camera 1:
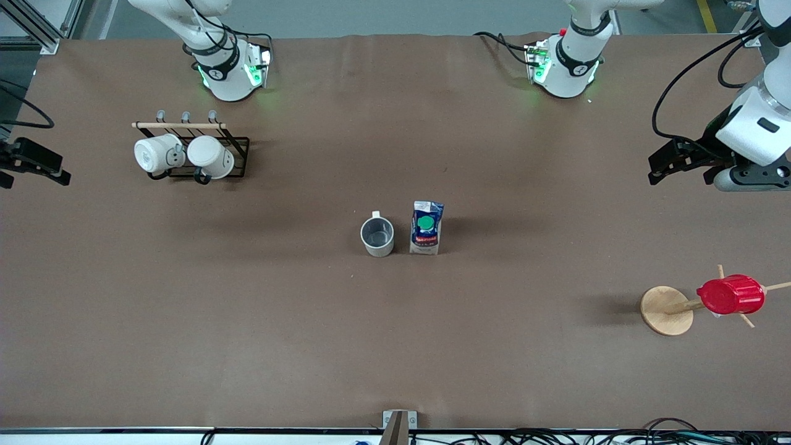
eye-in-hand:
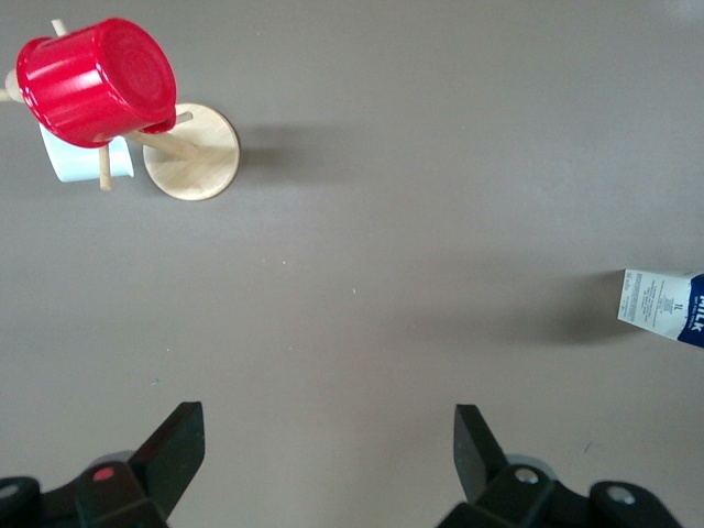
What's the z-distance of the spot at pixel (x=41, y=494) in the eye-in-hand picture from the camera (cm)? 10.4
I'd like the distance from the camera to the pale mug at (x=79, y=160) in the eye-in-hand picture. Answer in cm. 40.0
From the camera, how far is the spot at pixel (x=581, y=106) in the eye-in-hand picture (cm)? 55.5
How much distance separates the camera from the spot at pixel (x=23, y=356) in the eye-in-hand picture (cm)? 60.3
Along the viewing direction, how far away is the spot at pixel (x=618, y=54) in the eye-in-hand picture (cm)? 54.7
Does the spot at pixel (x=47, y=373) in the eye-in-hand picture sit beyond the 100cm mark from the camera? No.
